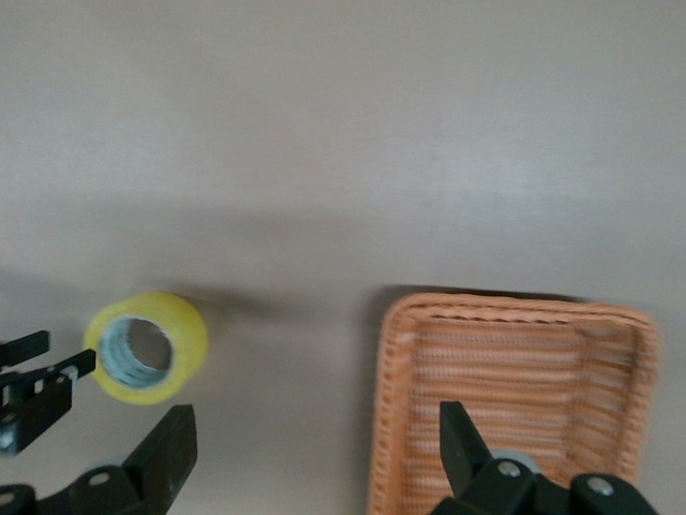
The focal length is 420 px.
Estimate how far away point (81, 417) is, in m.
0.46
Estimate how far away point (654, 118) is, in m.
0.39
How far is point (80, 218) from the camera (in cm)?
43.8
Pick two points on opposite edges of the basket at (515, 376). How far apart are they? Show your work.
Actual size ≈ 24.5 cm
Edges: (374, 401), (646, 418)
Size in pixels = sqrt((646 - 374)^2 + (418 - 401)^2) = 273 px
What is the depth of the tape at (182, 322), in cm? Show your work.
Actual size ≈ 10.6 cm
Edges: (131, 297), (165, 400)
Size in pixels = sqrt((165 - 131)^2 + (400 - 297)^2) = 108 px
Distance = focal length * actual size / size in pixels = 420 * 10.6 / 108 = 41.2 cm
